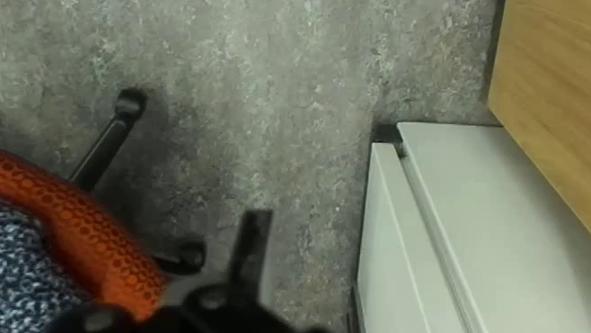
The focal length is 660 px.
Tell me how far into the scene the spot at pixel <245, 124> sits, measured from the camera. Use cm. 124.6cm.
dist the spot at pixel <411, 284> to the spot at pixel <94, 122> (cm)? 74.0cm.
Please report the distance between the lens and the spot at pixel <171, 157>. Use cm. 128.2cm.
